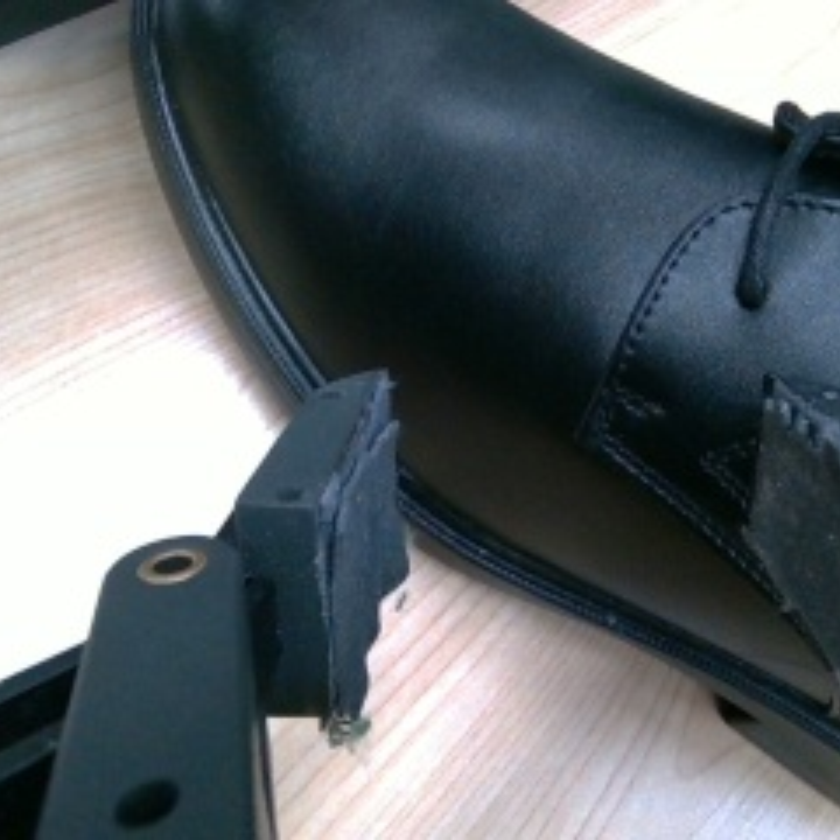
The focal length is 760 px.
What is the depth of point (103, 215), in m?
0.168
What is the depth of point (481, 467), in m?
0.143
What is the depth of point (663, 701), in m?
0.173
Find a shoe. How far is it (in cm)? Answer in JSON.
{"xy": [481, 218], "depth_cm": 13.0}
